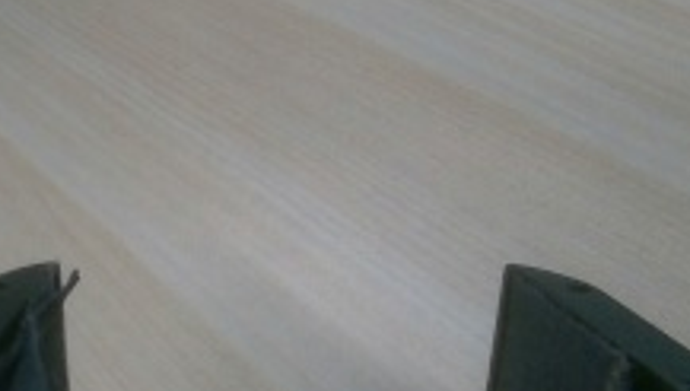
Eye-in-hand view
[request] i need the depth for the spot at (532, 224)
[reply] 152 millimeters.
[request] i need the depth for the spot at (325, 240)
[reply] 156 millimeters.
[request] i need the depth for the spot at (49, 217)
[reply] 169 millimeters.
